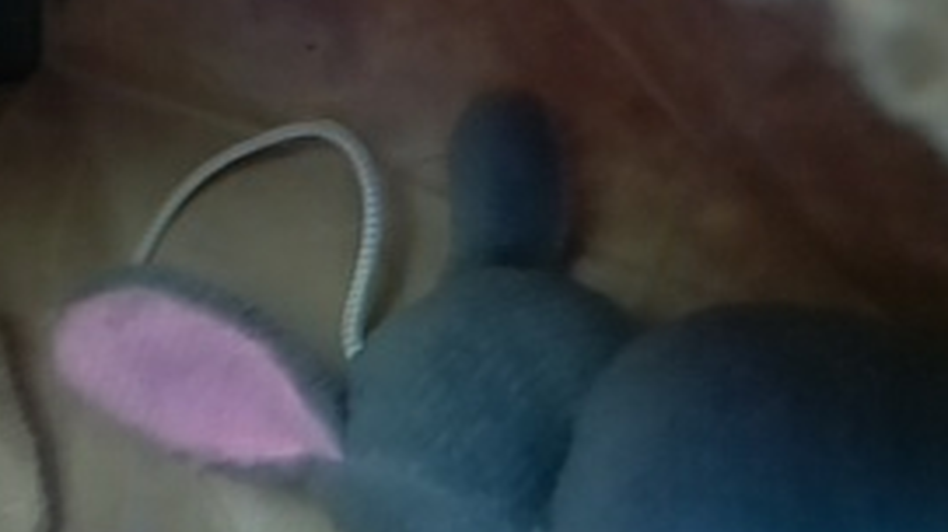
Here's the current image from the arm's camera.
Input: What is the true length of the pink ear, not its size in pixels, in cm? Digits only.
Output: 3
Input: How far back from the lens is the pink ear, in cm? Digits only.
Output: 10
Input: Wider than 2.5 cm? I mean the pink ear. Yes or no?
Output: no
